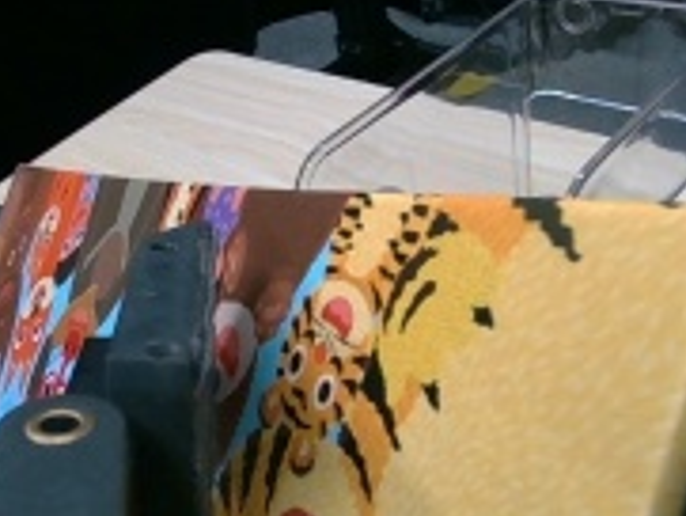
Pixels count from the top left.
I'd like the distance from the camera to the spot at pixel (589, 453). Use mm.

It's 67 mm away.

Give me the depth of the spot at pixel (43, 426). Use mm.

It's roughly 73 mm from the lens.

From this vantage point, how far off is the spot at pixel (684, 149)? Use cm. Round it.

Maybe 29 cm.

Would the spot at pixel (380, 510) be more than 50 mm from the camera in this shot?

Yes.

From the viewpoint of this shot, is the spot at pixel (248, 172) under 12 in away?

No.

